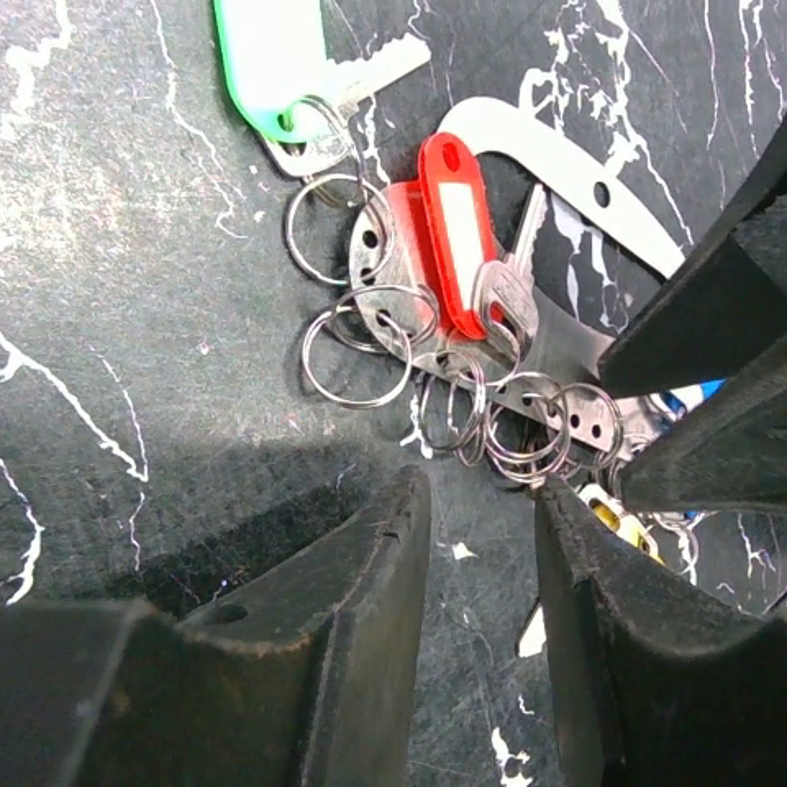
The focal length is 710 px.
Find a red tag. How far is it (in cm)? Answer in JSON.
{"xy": [448, 164], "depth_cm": 17.0}
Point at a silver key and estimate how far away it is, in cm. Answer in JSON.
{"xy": [356, 77], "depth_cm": 15.8}
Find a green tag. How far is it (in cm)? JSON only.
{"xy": [284, 45], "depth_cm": 14.5}
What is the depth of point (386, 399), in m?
0.156
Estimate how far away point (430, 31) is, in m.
0.171
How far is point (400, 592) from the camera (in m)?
0.107
